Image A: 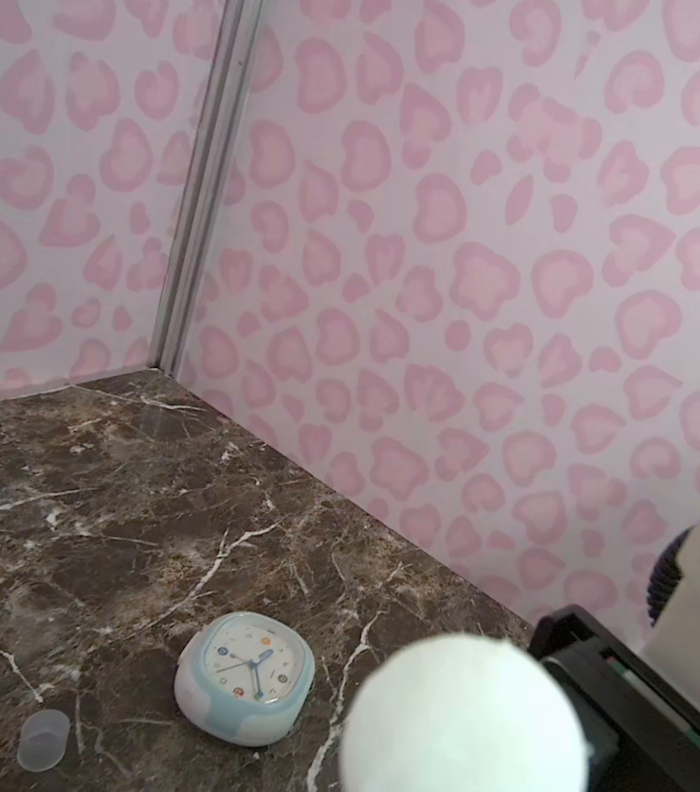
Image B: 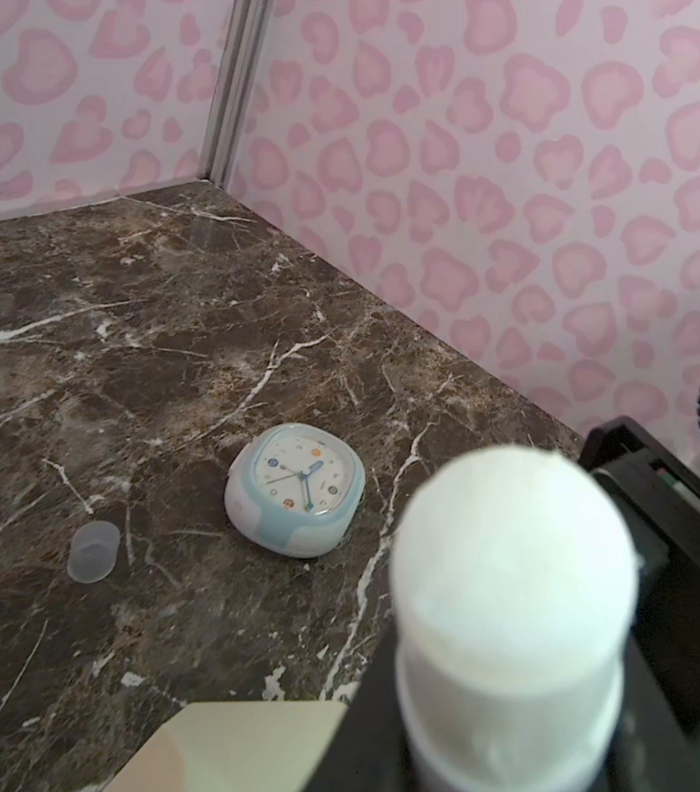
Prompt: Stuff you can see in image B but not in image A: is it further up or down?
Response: down

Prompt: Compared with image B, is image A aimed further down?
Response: no

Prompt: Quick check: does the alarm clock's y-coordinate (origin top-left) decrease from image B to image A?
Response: no

